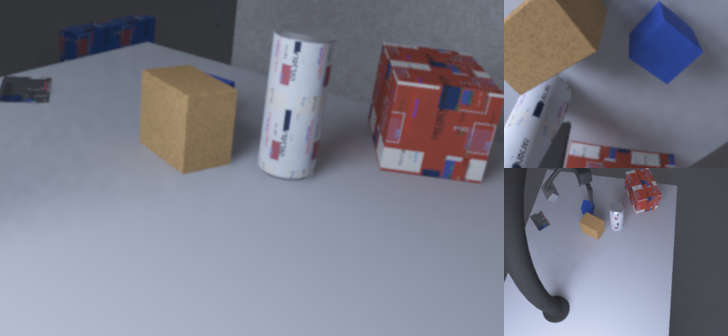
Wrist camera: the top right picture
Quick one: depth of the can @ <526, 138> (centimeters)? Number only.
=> 18.9
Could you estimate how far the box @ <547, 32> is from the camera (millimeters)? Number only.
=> 150
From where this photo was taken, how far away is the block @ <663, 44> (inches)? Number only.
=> 7.3
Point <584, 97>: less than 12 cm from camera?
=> Nope
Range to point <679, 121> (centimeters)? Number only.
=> 30.1
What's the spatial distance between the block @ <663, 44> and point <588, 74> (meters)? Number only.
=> 0.104
